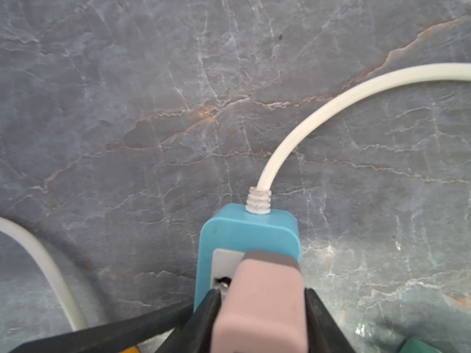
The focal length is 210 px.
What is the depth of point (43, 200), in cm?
14.6
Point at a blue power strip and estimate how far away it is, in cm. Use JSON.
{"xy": [241, 231], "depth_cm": 9.9}
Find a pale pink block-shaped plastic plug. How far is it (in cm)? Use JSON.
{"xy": [260, 329], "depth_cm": 5.5}
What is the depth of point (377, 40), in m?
0.114
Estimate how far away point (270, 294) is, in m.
0.067
